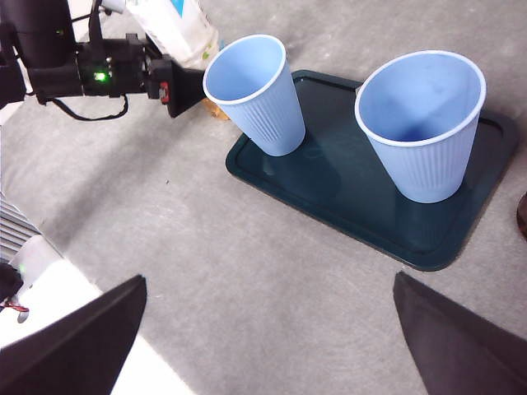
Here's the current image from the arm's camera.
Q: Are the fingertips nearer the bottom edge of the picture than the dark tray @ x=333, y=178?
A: yes
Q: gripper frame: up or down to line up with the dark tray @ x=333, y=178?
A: down
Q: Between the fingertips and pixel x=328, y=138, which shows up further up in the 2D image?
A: pixel x=328, y=138
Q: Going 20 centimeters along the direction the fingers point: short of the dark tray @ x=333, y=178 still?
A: yes
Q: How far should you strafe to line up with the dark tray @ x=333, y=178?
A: right 6.5 centimeters
